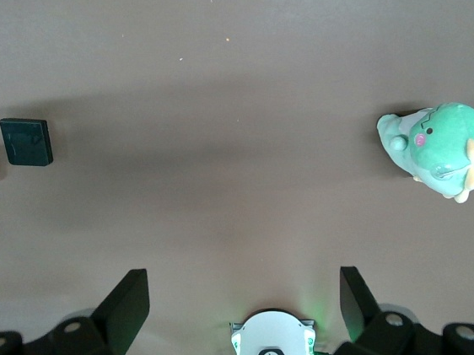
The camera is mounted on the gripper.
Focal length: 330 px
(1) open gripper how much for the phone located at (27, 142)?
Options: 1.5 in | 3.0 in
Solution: 3.0 in
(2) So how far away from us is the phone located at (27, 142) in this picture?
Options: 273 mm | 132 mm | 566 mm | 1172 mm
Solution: 566 mm
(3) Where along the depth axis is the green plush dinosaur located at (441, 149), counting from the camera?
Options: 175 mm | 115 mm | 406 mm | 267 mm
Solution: 406 mm
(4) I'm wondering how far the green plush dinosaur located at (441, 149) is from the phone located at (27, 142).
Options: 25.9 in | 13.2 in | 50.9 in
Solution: 25.9 in
